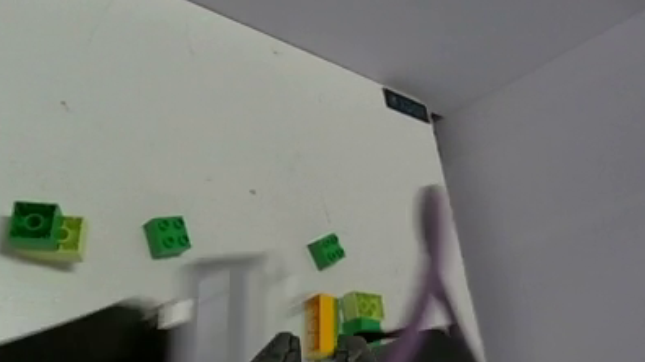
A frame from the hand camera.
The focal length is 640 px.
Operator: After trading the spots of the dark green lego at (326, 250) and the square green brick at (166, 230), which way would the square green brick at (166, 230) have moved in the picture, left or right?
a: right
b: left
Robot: a: right
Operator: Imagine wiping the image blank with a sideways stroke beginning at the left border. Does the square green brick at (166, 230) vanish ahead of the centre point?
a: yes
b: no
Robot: a: yes
